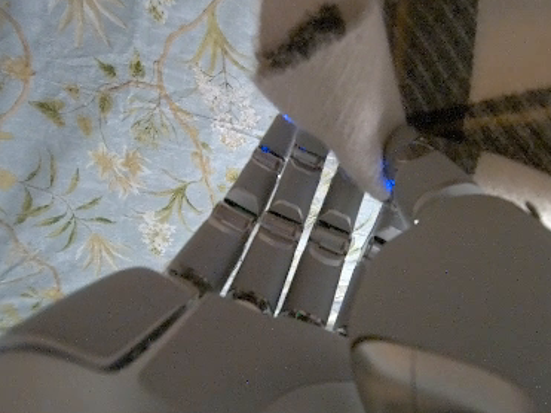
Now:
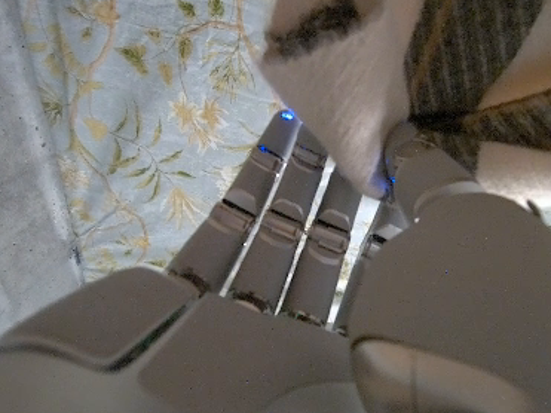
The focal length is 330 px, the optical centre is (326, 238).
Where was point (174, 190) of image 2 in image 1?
[92, 237]
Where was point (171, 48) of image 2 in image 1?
[91, 103]
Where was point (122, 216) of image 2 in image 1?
[30, 266]
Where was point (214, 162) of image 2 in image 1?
[136, 207]
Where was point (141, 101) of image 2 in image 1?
[57, 151]
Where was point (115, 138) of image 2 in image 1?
[25, 188]
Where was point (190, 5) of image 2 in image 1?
[111, 66]
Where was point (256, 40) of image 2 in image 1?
[176, 98]
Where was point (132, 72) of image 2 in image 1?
[48, 124]
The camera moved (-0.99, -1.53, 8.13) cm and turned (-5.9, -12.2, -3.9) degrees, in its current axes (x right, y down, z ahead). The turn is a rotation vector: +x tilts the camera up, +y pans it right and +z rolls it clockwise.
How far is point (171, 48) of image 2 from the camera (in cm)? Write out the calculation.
In image 1: (91, 103)
Lens distortion: small, but non-square pixels can throw off triangulation
Depth by eye ≈ 56.4 cm
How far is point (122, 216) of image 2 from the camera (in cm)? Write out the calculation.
In image 1: (30, 266)
Lens distortion: small
Corrected for the turn = (30, 266) rotated by (5.9, 12.2, 3.9) degrees = (138, 215)
Shift in x = 138 - 122 = 16 px
Pixels from centre = 138 - 326 = -188 px
Depth = (focal length * move right - pixels from centre * move ahead) / shift = (330 * (-0.99) - (-188) * 8.13) / 16 = (-326.7 - (-1528.44)) / 16 = 1201.74 / 16 = 75.1 cm
